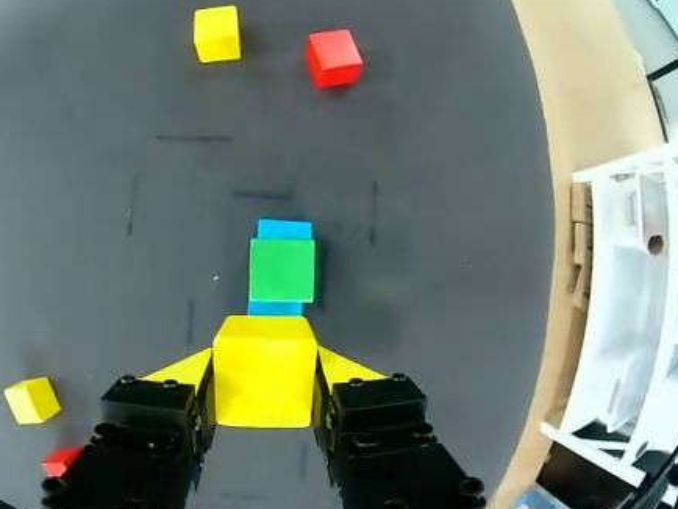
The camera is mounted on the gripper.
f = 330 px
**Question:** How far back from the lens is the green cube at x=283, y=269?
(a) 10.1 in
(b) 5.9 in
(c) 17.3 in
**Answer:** b

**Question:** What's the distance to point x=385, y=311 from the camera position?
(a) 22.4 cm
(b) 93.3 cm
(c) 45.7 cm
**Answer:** a

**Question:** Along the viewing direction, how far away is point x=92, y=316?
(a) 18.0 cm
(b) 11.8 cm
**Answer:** a

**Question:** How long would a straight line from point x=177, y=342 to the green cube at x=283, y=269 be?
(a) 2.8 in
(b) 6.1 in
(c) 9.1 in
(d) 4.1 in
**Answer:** d

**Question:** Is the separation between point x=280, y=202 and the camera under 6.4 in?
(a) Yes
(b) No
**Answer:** b

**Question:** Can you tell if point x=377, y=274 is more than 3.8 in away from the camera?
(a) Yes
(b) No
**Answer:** a

